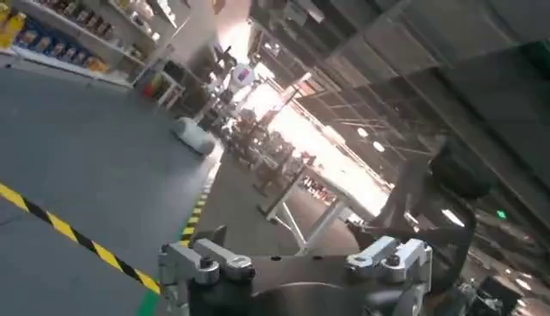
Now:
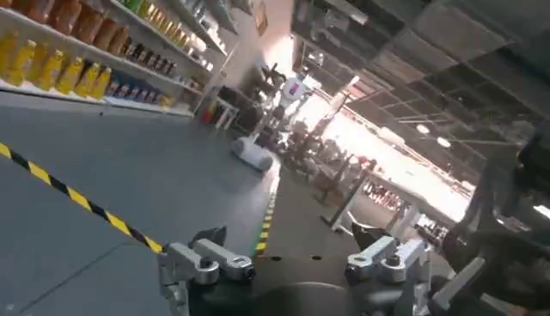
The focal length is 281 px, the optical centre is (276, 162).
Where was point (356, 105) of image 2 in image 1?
[305, 101]
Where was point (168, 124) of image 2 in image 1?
[99, 91]
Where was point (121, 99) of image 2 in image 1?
[39, 53]
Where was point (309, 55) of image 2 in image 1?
[266, 44]
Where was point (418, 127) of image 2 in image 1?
[359, 130]
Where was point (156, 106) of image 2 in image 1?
[86, 69]
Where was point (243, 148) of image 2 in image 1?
[185, 129]
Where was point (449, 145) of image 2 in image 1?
[382, 150]
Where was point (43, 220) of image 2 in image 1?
out of view
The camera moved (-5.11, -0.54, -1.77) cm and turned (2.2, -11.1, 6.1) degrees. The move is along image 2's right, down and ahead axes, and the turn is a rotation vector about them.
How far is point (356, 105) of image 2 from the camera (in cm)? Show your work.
In image 1: (305, 101)
Lens distortion: small
With the camera's turn undone = (305, 101) rotated by (-2.2, 11.1, -6.1) degrees = (355, 104)
Shift in x = 355 - 356 = -1 px, too small to triangulate
Depth ≈ 572.3 cm
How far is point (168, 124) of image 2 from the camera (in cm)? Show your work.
In image 1: (99, 91)
Lens distortion: small
With the camera's turn undone = (99, 91) rotated by (-2.2, 11.1, -6.1) degrees = (163, 123)
Shift in x = 163 - 168 = -5 px, too small to triangulate
Depth ≈ 291.5 cm
